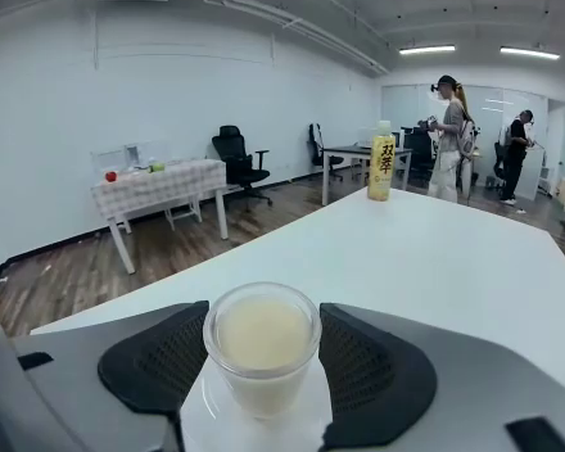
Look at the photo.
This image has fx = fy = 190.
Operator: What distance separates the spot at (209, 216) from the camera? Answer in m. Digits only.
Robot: 2.36
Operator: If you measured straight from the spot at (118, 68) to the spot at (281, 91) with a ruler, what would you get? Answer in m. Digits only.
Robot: 2.48
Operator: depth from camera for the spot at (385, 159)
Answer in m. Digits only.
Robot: 0.45
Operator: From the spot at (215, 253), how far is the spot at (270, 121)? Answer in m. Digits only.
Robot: 2.41
